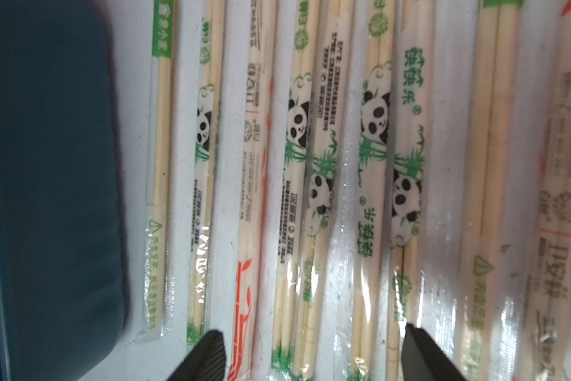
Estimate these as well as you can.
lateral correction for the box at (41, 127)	left
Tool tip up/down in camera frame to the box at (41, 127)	up
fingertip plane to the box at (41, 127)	0.073 m
